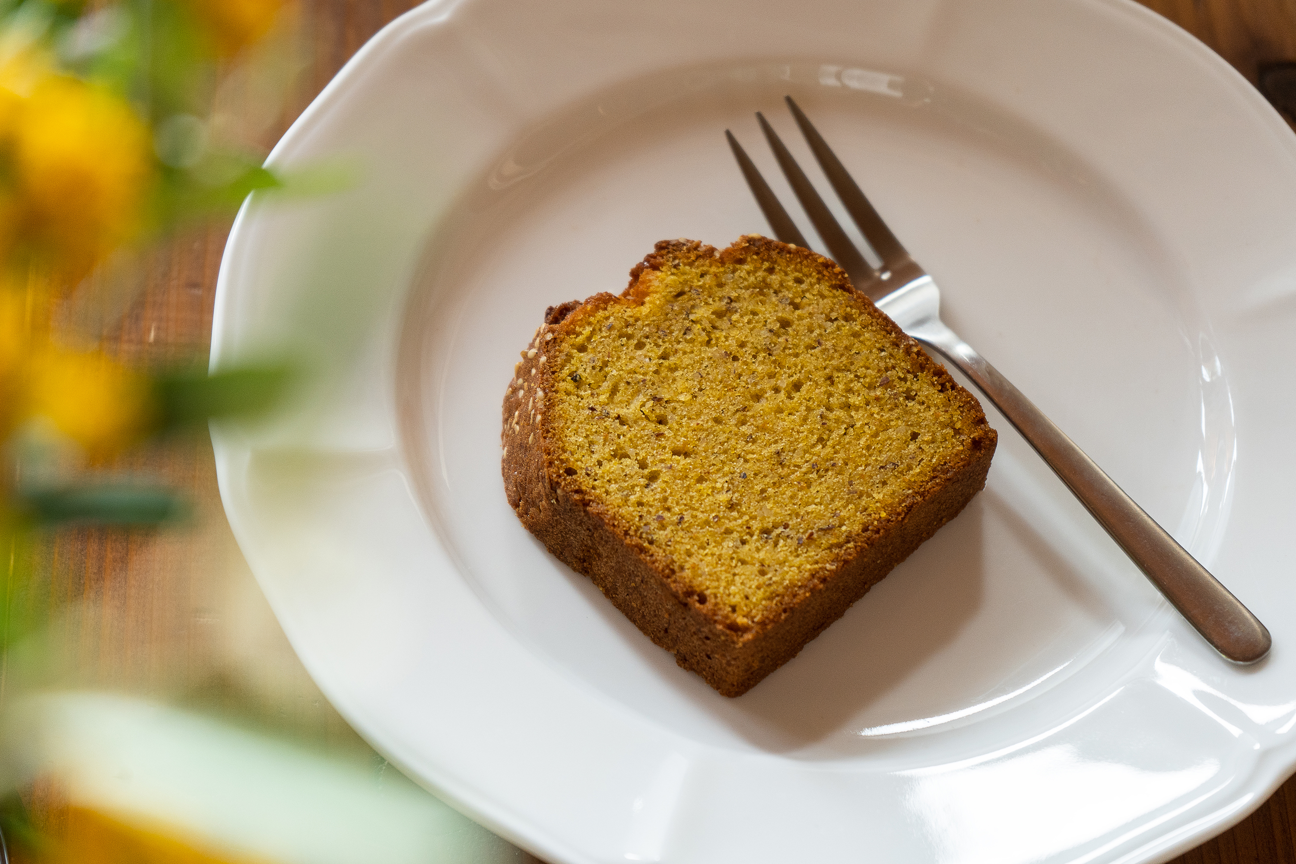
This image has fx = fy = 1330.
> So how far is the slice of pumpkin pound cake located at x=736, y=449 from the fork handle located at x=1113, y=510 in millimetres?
67
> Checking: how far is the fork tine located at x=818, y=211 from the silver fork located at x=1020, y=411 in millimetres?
57
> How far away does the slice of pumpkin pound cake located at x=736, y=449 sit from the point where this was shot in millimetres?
232
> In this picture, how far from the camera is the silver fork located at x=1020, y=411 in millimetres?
243
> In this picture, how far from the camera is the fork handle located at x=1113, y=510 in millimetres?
234
